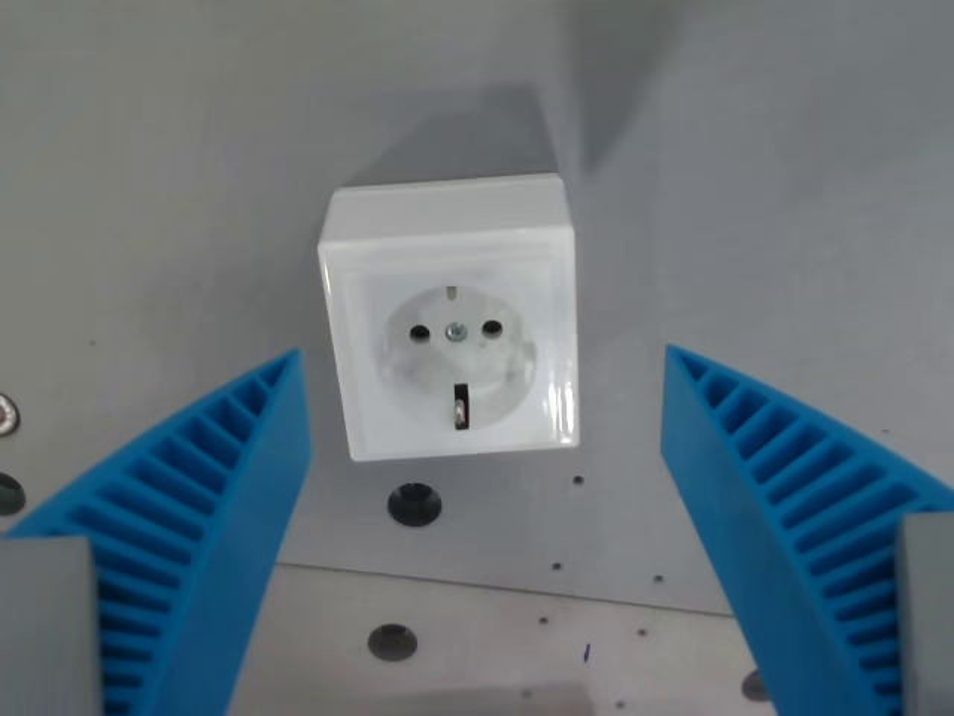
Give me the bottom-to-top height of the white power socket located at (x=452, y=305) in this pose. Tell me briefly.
It stands 5.0 cm high.
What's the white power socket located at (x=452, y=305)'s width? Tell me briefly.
About 6.0 cm.
